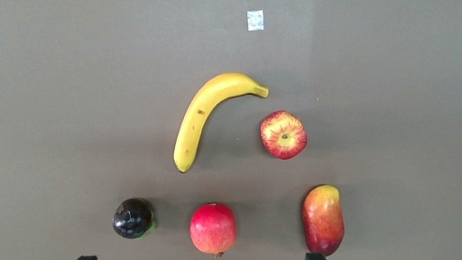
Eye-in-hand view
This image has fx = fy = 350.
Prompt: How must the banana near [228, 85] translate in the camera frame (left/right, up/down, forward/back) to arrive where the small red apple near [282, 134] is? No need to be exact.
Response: 80mm right; 73mm down; 12mm back

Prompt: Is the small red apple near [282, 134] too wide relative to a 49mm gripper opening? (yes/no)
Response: yes

